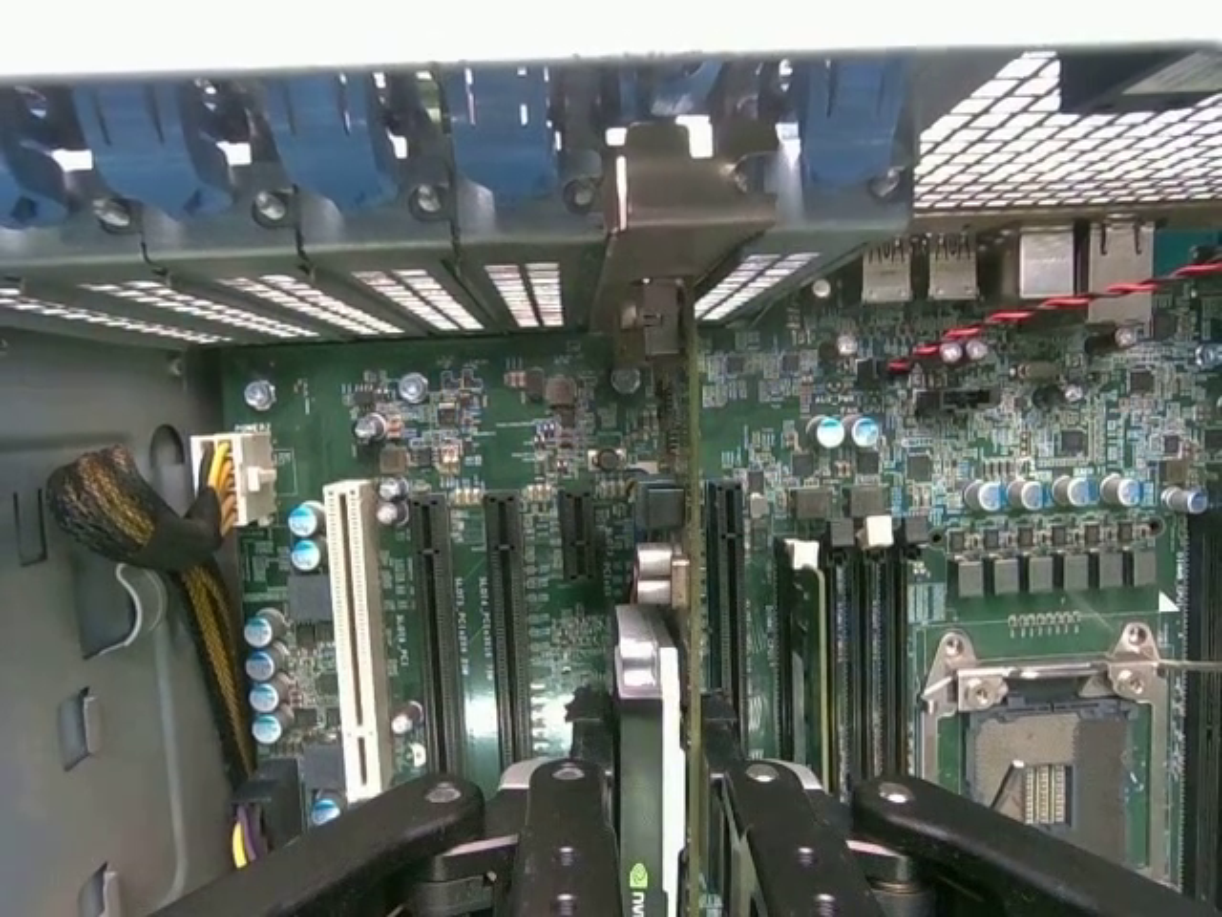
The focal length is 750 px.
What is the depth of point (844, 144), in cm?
9.1
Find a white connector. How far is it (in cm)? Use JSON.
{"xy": [350, 501], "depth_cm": 19.5}
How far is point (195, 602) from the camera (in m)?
0.190
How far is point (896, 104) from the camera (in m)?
0.087
